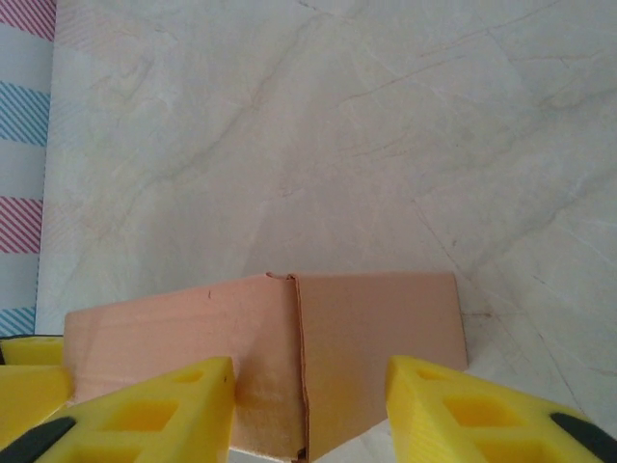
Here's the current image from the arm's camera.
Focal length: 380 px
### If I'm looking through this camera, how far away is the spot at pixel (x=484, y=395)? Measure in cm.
7.0cm

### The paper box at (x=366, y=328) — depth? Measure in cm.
10.3cm

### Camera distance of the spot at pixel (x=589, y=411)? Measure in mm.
128mm

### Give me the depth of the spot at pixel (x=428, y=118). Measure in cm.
17.2cm

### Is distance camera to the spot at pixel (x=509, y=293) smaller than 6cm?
no

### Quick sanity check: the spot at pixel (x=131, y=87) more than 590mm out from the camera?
no

